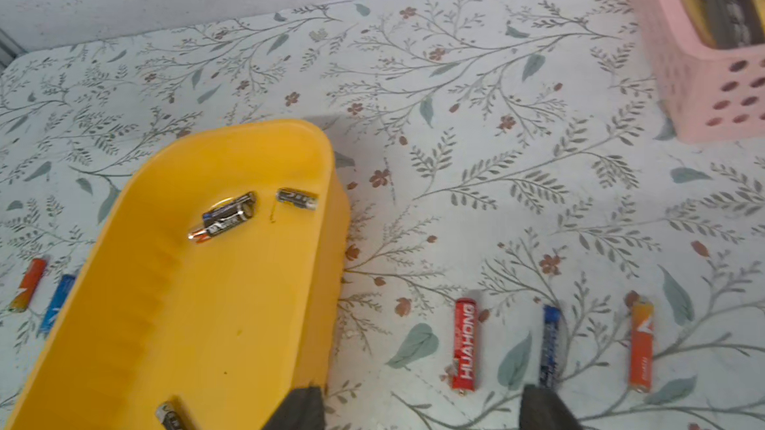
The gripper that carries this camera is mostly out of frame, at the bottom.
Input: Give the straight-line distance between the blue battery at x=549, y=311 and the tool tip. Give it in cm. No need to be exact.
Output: 18 centimeters.
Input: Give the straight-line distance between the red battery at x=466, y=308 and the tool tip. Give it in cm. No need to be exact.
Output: 17 centimeters.
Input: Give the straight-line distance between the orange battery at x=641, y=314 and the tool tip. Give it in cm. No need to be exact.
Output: 19 centimeters.
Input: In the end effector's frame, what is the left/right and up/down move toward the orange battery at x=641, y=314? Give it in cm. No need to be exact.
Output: Right 12 centimeters, down 9 centimeters.
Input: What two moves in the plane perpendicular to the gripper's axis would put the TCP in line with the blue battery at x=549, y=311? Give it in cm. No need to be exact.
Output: Right 7 centimeters, down 9 centimeters.
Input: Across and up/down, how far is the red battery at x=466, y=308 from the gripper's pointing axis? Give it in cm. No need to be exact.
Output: Right 3 centimeters, down 10 centimeters.
